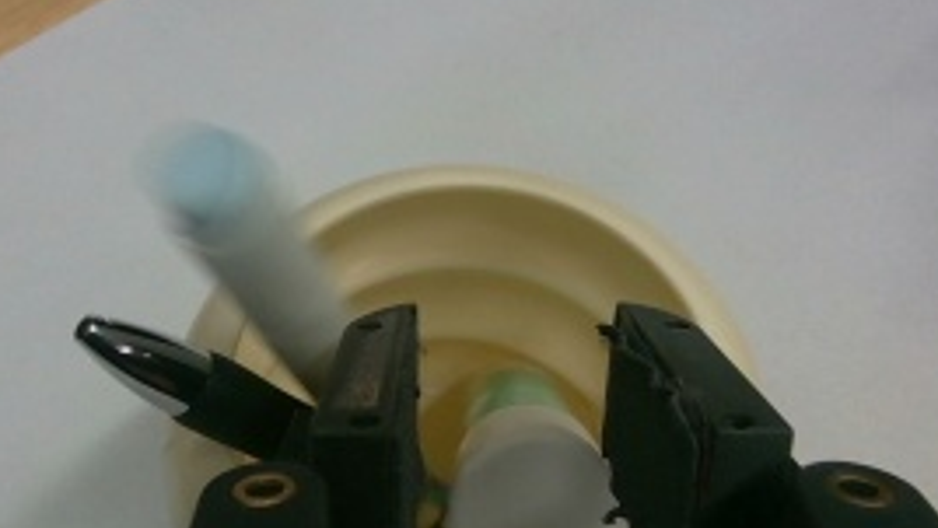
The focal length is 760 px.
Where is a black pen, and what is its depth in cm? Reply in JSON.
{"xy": [194, 386], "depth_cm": 10.3}
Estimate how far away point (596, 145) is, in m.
0.28
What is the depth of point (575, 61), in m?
0.29
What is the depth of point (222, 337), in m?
0.12
